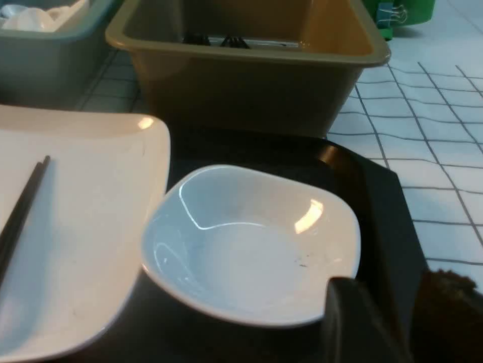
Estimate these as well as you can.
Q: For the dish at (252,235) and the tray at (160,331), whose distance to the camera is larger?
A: the dish
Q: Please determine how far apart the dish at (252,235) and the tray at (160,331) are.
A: 97 millimeters
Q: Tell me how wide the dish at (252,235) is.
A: 128 millimeters
